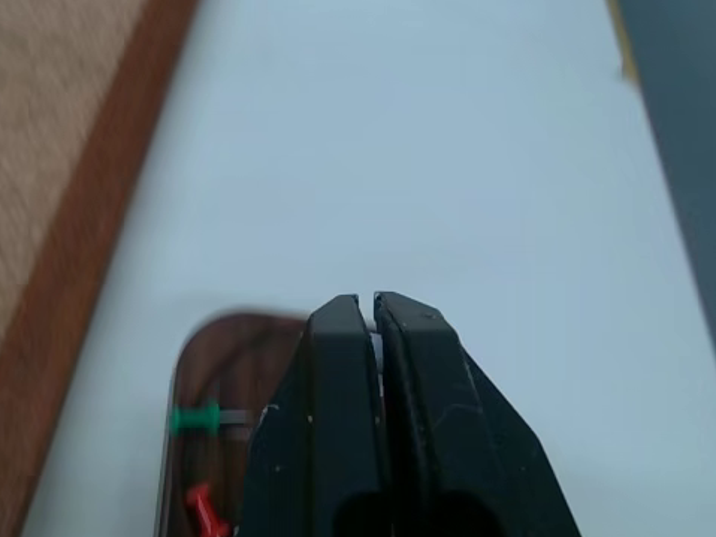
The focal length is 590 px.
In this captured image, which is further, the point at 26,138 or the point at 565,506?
the point at 26,138

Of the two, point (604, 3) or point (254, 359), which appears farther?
point (604, 3)

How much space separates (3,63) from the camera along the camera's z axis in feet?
0.599

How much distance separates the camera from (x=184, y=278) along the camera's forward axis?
181mm

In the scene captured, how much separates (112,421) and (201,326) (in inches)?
1.35

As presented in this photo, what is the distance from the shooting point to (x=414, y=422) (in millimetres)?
68

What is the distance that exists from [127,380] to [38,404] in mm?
25

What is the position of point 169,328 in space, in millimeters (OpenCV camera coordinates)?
(-56, 18, 172)

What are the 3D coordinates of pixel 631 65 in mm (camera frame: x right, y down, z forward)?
(176, -132, 391)

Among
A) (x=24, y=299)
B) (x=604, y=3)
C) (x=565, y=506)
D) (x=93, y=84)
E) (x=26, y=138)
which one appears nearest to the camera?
(x=565, y=506)

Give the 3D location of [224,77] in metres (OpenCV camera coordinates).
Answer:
(-0.054, -0.077, 0.232)

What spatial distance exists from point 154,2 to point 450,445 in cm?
22.0

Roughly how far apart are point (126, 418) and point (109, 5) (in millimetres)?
156

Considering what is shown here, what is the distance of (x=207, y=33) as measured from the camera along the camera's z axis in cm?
24.0

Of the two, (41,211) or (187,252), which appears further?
(187,252)

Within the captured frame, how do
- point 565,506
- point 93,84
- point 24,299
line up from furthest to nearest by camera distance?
point 93,84 → point 24,299 → point 565,506

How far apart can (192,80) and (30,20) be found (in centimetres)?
5.9

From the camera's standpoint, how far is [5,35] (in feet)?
0.617

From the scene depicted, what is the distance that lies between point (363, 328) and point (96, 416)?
10.4 cm

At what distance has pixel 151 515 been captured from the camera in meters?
0.146

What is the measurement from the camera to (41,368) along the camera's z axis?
0.143 m

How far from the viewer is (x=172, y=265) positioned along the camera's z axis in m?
0.182

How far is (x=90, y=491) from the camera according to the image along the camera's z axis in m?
0.143
